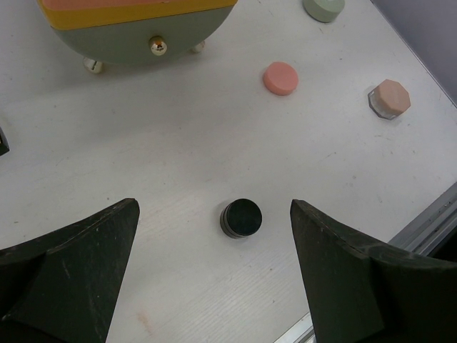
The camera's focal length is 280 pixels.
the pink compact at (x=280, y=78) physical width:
5.6 cm
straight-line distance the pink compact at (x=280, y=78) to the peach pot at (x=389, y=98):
20.0 cm
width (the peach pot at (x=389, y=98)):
6.9 cm
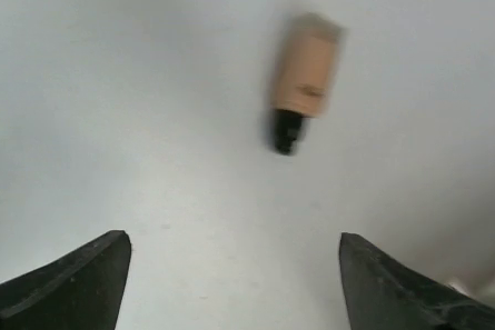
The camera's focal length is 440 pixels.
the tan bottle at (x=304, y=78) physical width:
3.8 cm
